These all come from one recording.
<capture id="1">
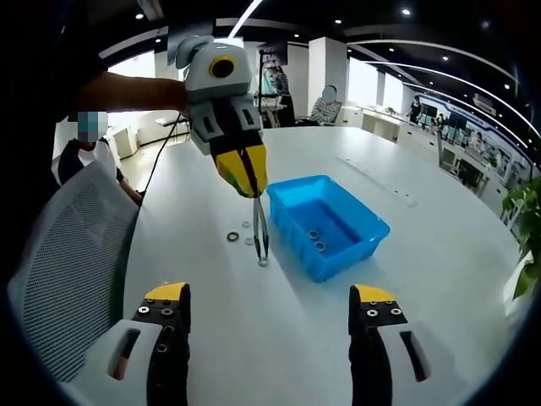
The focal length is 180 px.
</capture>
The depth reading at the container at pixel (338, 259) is 17.5 centimetres.
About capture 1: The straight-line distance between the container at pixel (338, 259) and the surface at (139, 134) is 494.5 centimetres.
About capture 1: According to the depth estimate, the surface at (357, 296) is 12.2 centimetres from the camera.
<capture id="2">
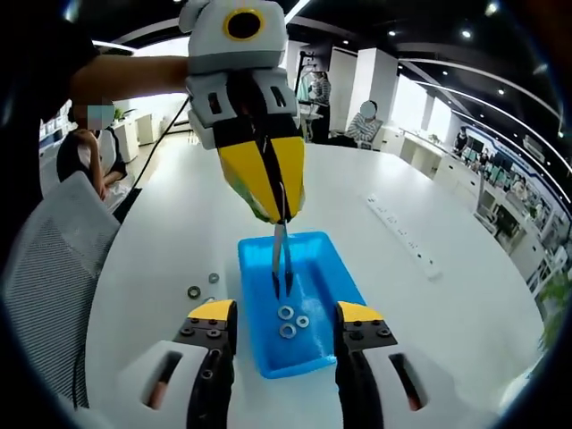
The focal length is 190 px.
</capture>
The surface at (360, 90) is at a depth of 333.0 centimetres.
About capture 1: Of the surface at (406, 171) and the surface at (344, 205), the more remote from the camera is the surface at (406, 171).
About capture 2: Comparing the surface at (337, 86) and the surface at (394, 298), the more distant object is the surface at (337, 86).
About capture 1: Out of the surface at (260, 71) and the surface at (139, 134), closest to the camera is the surface at (260, 71).
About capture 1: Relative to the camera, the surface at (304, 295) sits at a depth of 19.0 centimetres.
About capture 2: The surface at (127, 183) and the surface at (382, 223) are 110.7 centimetres apart.
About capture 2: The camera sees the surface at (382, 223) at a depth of 38.9 centimetres.
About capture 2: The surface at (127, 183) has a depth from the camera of 70.4 centimetres.
